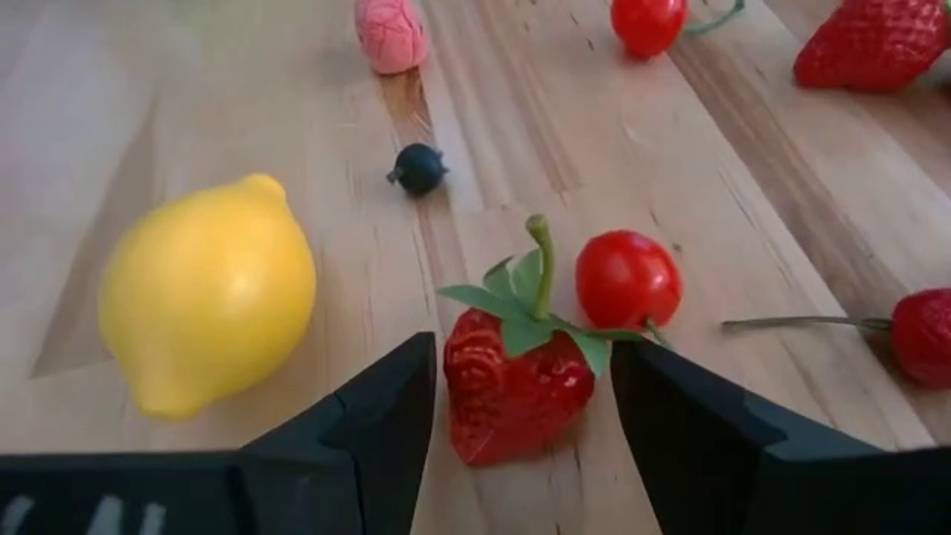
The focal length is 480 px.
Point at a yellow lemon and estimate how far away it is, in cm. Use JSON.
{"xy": [205, 292], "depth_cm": 10.0}
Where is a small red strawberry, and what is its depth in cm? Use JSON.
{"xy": [513, 390], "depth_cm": 9.8}
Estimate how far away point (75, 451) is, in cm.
12.1
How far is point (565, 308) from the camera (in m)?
0.12
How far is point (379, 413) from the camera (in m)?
0.07
